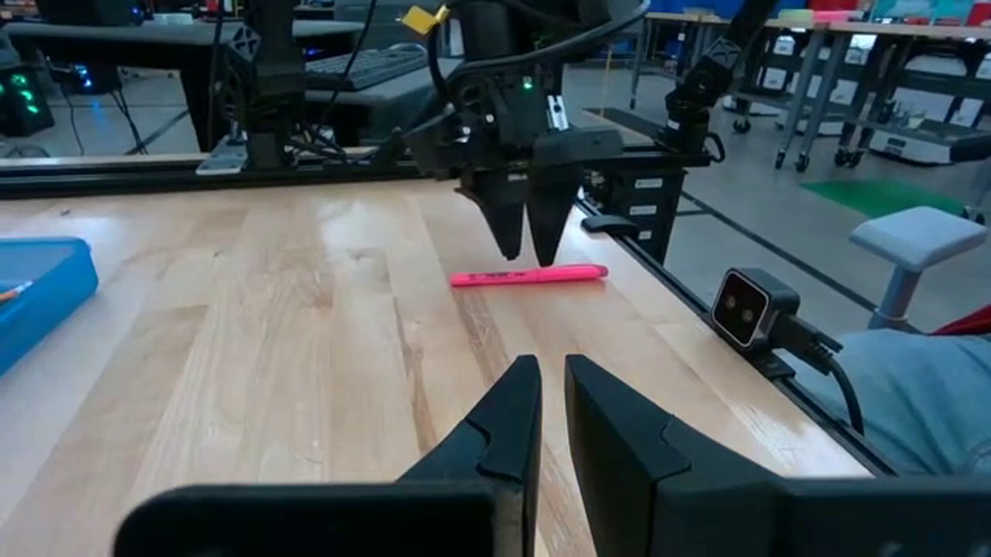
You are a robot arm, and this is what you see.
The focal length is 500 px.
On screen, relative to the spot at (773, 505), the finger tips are higher.
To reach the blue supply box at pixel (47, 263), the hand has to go left.
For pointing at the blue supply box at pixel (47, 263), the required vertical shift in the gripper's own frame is down.
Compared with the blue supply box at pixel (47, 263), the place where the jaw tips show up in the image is lower.
